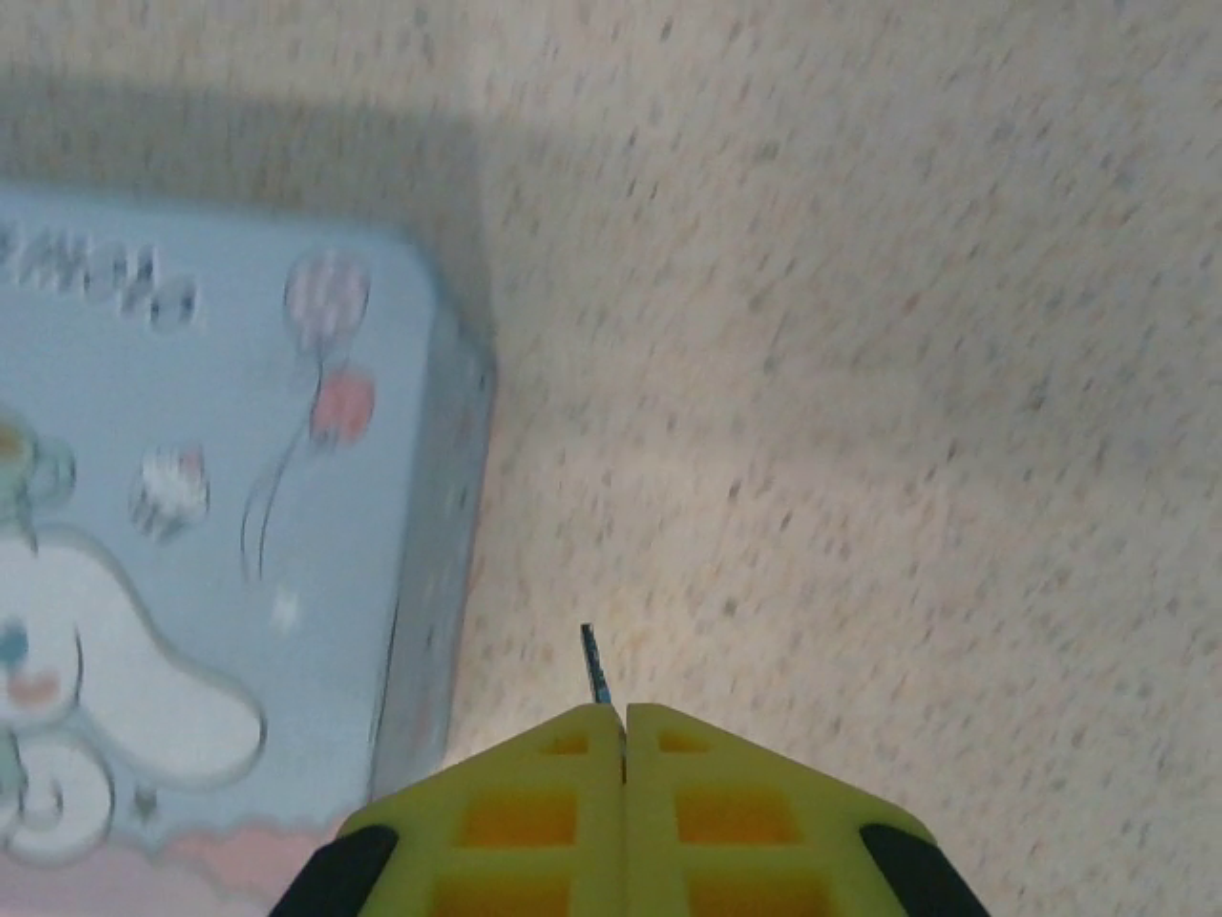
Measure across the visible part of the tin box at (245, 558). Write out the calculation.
True size ~ 10.7 cm
Opposite edges: (245, 214), (245, 822)
Size in pixels = 822 - 214 = 608 px
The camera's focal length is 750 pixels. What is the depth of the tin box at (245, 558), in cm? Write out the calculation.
Depth = focal length * true size / size in pixels = 750 * 10.7 / 608 = 13.2 cm
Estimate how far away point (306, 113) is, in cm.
21.6
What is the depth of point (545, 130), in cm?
21.4
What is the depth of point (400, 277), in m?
0.132
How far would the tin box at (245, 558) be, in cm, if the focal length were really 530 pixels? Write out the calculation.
Depth = focal length * true size / size in pixels = 530 * 10.7 / 608 = 9.3 cm
